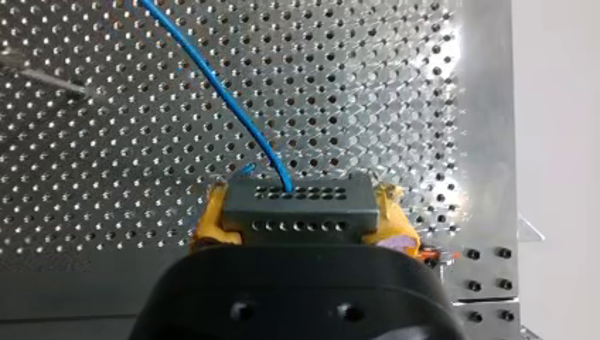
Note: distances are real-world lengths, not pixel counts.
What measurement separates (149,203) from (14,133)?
0.155 m

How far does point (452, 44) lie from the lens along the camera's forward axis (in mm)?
417

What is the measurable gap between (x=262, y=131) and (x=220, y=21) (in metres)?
0.116

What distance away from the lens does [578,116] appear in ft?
1.416

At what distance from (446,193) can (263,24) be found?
24.6 centimetres

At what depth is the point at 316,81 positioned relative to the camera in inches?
16.67

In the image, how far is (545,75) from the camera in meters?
0.431

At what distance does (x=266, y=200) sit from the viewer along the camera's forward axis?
0.120m

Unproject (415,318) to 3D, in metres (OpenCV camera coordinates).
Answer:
(0.020, 0.024, 0.075)

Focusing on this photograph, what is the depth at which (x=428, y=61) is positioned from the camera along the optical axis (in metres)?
0.419

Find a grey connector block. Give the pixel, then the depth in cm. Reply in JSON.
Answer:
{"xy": [299, 197], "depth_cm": 12.2}

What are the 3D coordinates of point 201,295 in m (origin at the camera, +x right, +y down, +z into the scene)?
(-0.018, 0.021, 0.078)

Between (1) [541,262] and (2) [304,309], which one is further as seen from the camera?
(1) [541,262]

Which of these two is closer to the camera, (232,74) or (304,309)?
(304,309)

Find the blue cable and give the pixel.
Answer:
(218, 91)

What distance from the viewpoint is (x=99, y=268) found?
1.443 ft

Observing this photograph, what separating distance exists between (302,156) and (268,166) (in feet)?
0.118

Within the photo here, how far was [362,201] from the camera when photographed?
0.391 ft

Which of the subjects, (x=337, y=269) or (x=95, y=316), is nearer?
(x=337, y=269)
